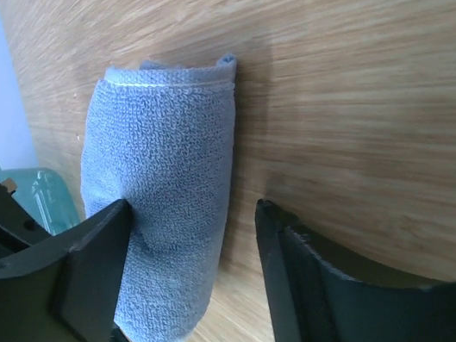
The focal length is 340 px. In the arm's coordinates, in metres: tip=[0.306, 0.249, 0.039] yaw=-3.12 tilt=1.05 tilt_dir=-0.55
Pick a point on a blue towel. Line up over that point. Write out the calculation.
Blue towel: at (159, 138)
Spot straight below the gripper: (192, 210)
Gap right in the image ≈ 0.000 m
Gap up in the image ≈ 0.035 m
Image right, in the arm's axes = (cos(yaw), sin(yaw)) = (cos(-3.12), sin(-3.12)) = (-1.000, -0.022)
Image up, in the arm's axes = (-sin(yaw), cos(yaw)) = (0.022, -1.000)
Move = gap right × image right + gap up × image up = 0.000 × (-1.000, -0.022) + 0.035 × (0.022, -1.000) = (0.001, -0.035) m
New position = tip + move = (0.306, 0.249) + (0.001, -0.035) = (0.307, 0.214) m
Distance to move = √(0.001² + (-0.035)²) = 0.035 m
Lined up before the move (within 0.02 m)? 0.035 ≥ 0.02, so no
